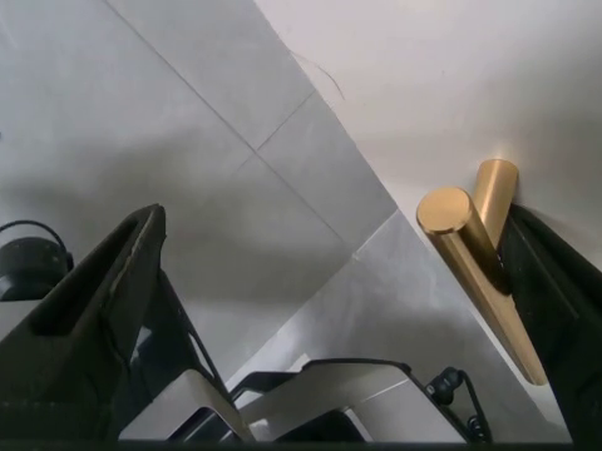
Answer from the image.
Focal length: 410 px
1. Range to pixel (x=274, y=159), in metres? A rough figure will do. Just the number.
0.70
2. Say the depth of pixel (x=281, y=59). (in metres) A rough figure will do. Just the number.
0.60
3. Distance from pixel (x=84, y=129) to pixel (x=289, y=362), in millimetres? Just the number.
640
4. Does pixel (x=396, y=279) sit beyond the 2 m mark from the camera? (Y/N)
N
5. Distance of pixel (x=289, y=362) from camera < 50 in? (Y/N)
Y
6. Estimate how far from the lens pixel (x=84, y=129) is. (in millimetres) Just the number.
542
